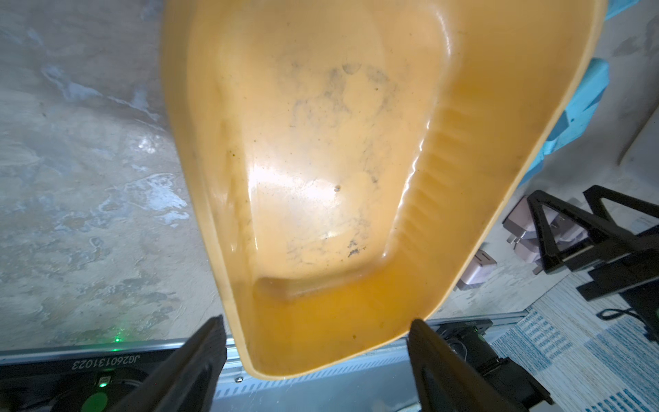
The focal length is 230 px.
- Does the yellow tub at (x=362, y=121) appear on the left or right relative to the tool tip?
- Right, as far as I can tell.
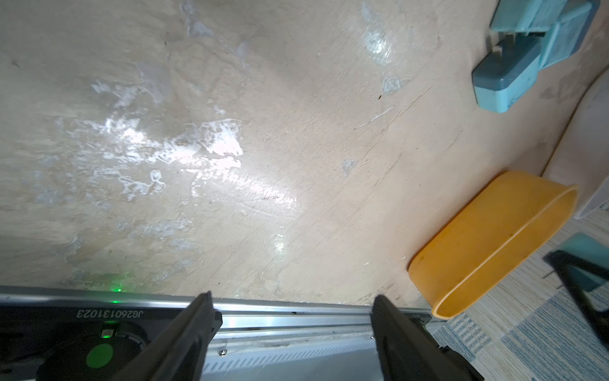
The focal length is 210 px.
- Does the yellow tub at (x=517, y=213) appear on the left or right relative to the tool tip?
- Right, as far as I can tell.
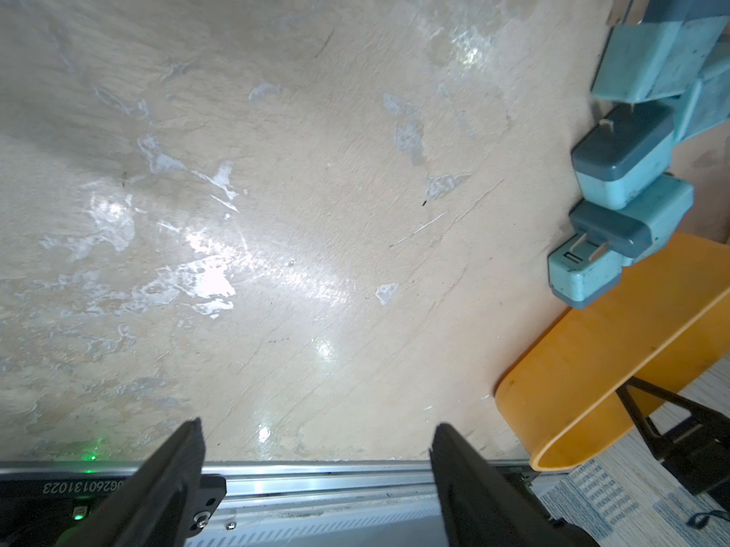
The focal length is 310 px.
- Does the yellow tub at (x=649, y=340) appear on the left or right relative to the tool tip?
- Right, as far as I can tell.
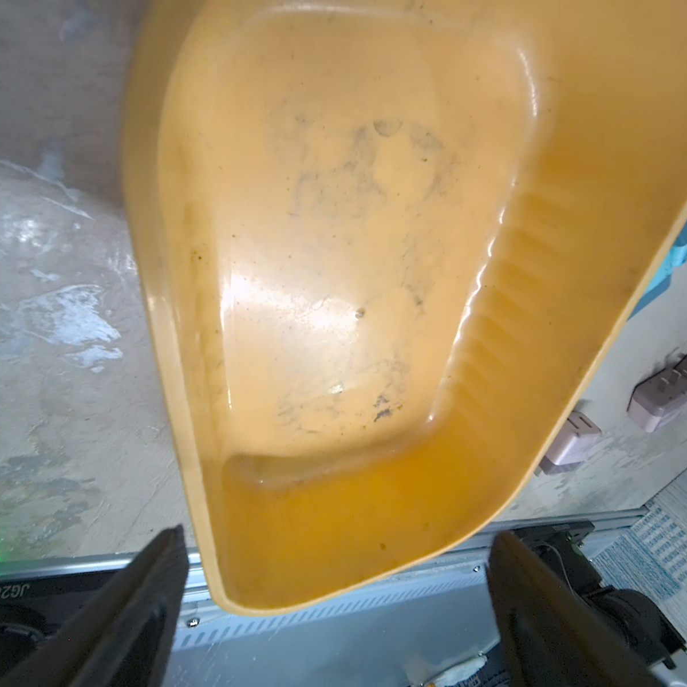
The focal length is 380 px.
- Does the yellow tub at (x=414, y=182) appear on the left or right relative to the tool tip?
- Right, as far as I can tell.
